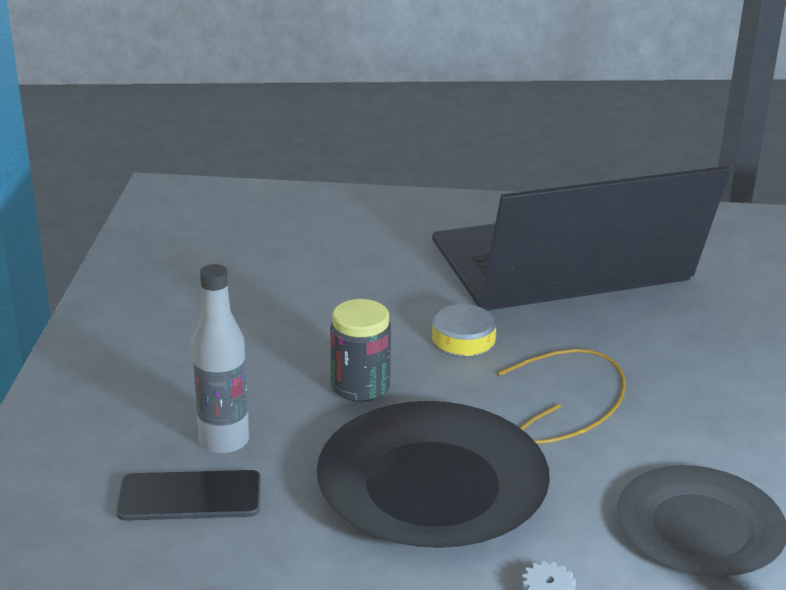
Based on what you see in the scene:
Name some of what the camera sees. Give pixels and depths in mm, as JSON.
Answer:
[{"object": "plate", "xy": [701, 520], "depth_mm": 1470}]

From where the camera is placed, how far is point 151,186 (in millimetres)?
2168

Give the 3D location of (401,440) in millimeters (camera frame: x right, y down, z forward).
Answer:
(10, 173, 1584)

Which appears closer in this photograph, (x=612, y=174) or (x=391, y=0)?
(x=612, y=174)

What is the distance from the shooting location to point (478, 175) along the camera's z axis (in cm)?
427.0

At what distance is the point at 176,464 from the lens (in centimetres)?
154.7

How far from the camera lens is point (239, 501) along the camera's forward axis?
148.0cm

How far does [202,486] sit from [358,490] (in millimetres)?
176

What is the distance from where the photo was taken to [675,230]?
6.045 ft

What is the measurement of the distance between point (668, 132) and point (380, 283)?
2.898 meters

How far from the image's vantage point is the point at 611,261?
1.850m

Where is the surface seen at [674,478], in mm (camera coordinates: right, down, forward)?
(323, 210, 1522)

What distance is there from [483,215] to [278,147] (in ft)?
7.952

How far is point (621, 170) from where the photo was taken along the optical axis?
4.317 m

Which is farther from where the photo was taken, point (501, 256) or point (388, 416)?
point (501, 256)

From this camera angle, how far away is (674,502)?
4.906ft

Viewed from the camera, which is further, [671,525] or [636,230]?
[636,230]

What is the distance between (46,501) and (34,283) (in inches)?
41.34
